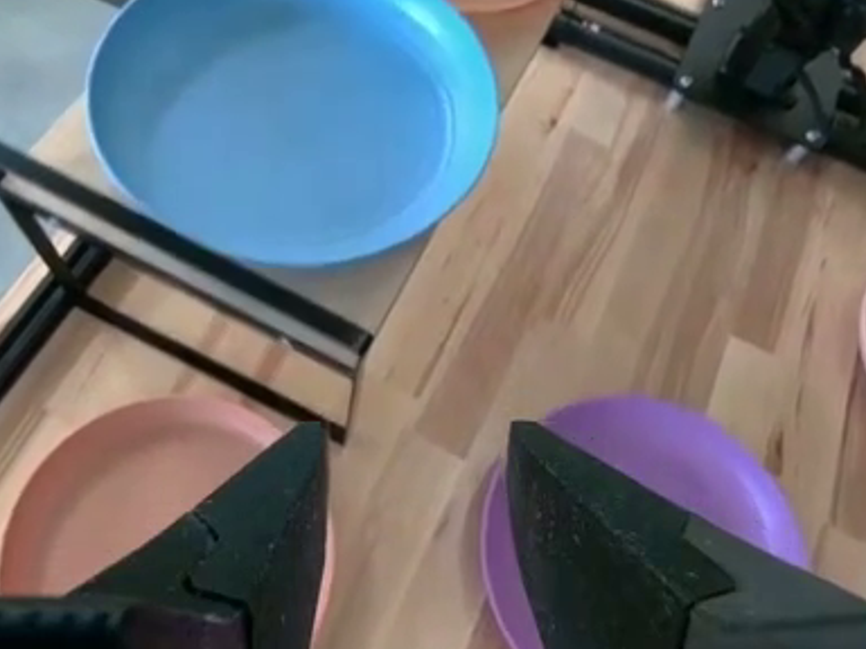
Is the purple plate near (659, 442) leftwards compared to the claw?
no
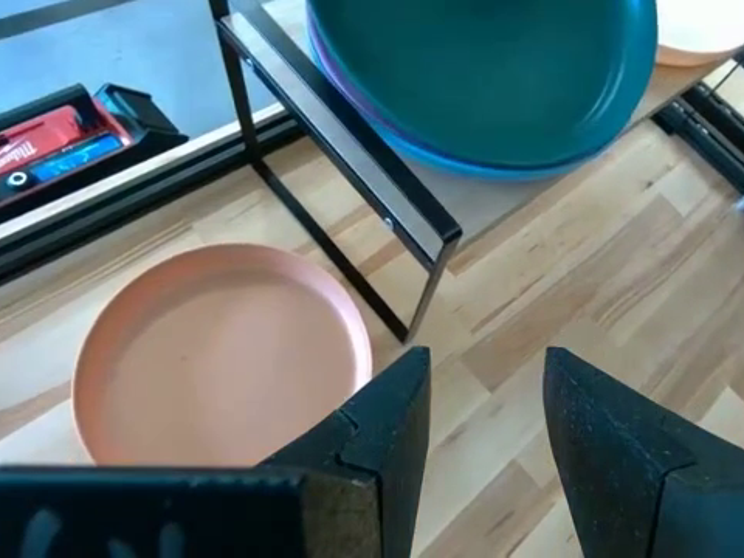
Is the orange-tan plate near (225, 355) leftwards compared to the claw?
yes
